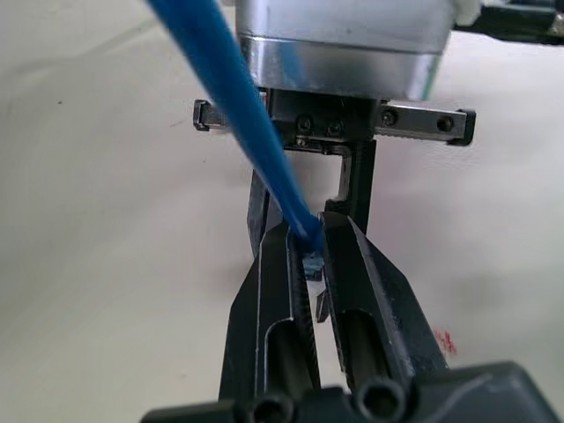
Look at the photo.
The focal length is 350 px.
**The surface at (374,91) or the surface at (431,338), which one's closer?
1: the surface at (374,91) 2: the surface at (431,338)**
2

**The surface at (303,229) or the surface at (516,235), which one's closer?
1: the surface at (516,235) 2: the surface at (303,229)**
2

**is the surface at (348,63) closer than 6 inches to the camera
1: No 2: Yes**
2

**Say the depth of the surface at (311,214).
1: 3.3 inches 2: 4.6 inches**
1

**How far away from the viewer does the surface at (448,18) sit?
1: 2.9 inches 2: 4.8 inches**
1

